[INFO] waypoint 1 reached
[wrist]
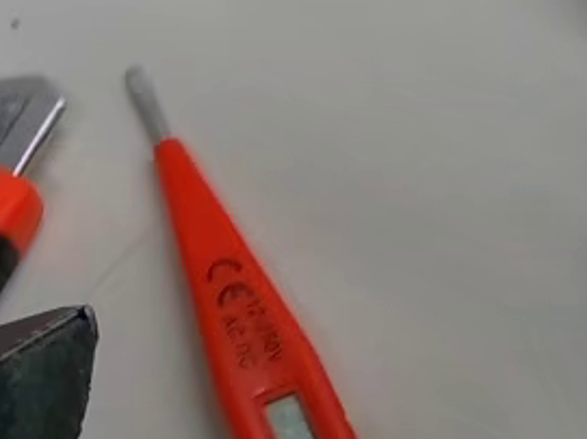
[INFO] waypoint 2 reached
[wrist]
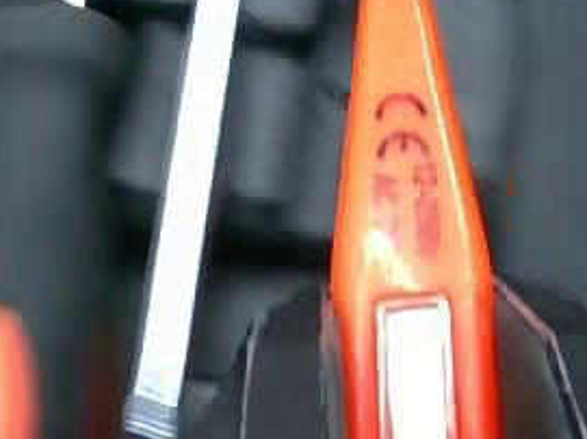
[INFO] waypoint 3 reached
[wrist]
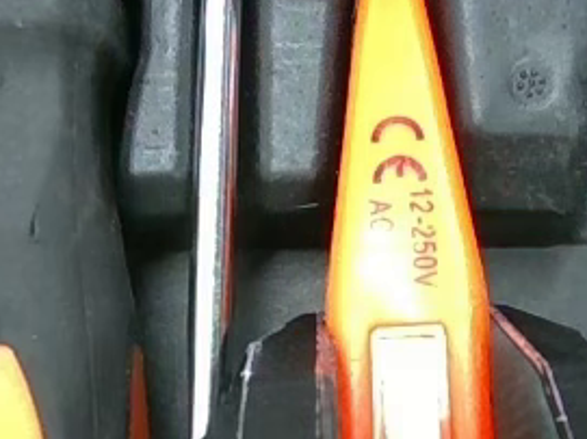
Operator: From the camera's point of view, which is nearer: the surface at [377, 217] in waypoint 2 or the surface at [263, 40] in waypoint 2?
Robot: The surface at [377, 217] in waypoint 2 is closer.
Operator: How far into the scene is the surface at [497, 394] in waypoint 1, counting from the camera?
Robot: About 138mm.
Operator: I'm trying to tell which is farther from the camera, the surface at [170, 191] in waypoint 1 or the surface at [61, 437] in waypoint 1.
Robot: The surface at [170, 191] in waypoint 1 is farther.
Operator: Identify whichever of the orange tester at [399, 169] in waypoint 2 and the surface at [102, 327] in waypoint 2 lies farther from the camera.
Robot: I think the surface at [102, 327] in waypoint 2.
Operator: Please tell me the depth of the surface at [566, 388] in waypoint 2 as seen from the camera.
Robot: 67mm or so.
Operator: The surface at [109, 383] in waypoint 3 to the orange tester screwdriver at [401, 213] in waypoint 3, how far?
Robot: It's about 36mm.
